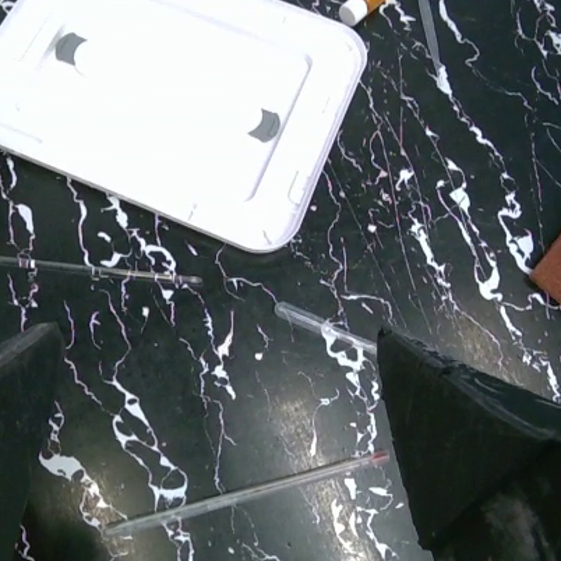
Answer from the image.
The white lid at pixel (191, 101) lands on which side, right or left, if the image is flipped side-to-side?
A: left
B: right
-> B
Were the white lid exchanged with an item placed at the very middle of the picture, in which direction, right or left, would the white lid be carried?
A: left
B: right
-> B
